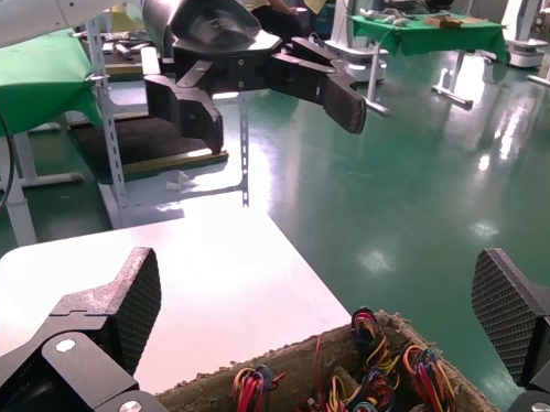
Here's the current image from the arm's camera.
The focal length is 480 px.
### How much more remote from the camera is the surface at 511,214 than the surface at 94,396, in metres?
2.27 m.

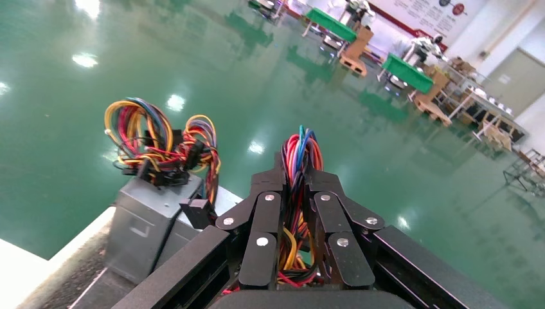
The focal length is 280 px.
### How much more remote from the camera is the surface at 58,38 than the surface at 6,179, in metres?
0.80 m.

